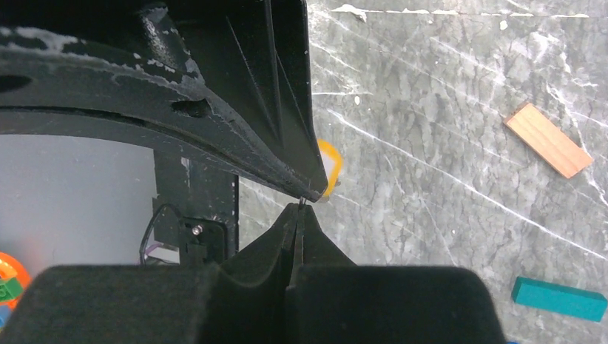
The distance from the camera to the salmon block at (549,139) is 27.5 cm.
Comparing how far point (544,250) and point (72,211) are from the camera, the farther is point (72,211).
The real-world distance between the teal block at (558,299) and the salmon block at (549,139) is approximately 16.3 cm.
